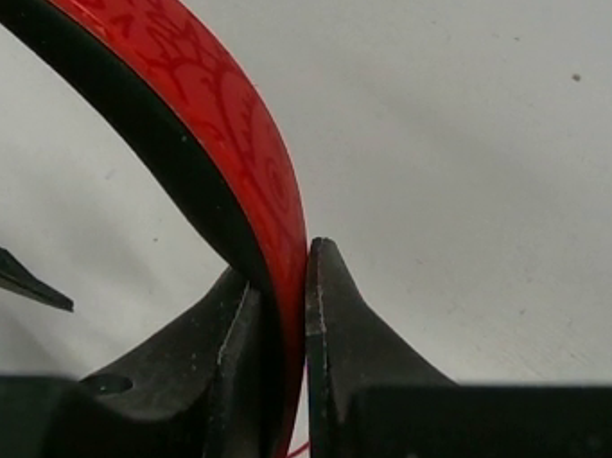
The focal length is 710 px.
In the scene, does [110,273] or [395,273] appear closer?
[395,273]

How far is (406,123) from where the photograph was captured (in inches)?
21.00

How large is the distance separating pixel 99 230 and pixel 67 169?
0.069m

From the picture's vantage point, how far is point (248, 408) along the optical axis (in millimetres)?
101

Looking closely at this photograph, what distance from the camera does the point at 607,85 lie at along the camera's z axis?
50.1 centimetres

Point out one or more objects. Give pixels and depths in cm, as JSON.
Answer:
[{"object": "headband", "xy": [198, 121], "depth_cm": 10.3}]

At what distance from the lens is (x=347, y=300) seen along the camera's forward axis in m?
0.112

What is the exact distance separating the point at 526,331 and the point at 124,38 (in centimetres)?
41.3

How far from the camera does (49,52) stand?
10.3 centimetres

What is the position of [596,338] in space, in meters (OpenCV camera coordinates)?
(0.187, 0.070, 0.451)

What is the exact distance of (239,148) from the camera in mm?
109

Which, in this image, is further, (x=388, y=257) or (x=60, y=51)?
(x=388, y=257)

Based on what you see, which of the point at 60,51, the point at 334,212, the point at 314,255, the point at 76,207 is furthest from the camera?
the point at 76,207

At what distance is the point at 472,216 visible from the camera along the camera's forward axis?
497mm

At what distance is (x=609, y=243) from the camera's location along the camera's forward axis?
46.7cm

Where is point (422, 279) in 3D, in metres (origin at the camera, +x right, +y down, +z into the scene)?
(0.081, 0.034, 0.493)

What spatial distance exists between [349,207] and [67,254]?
0.233 meters

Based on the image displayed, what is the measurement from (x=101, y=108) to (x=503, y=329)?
1.328 ft
